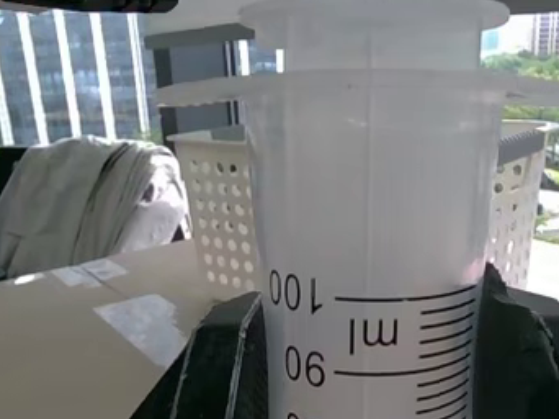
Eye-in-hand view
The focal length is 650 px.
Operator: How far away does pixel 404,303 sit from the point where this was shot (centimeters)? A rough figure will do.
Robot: 8 centimeters
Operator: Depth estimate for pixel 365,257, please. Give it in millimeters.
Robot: 83 millimeters
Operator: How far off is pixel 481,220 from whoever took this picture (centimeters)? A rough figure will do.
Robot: 9 centimeters
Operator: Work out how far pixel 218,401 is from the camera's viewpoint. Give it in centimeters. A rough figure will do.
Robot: 7 centimeters
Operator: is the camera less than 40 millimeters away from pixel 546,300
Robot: no
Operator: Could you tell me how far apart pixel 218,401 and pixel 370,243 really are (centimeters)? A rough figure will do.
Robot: 3 centimeters
